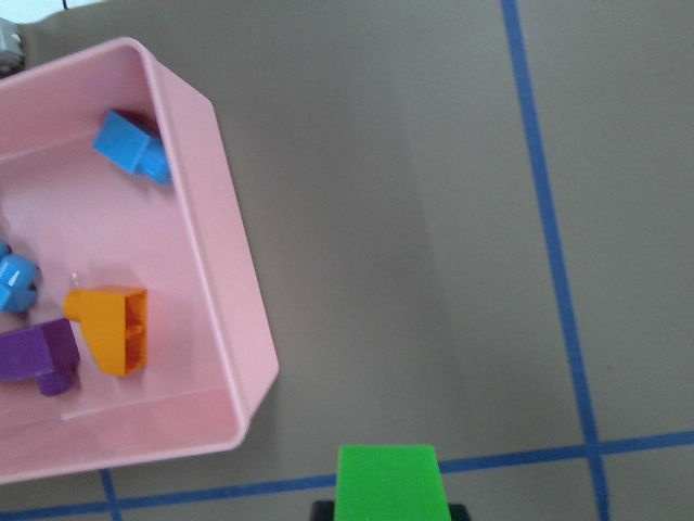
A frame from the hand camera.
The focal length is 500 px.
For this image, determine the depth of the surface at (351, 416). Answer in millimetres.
Its depth is about 385mm.

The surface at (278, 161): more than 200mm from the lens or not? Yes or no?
yes

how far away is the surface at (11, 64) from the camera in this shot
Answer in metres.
Around 0.398m.

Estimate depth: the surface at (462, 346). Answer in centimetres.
36.6cm, roughly.

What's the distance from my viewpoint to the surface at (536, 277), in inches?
Around 13.9in.

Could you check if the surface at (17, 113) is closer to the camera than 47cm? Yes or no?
yes

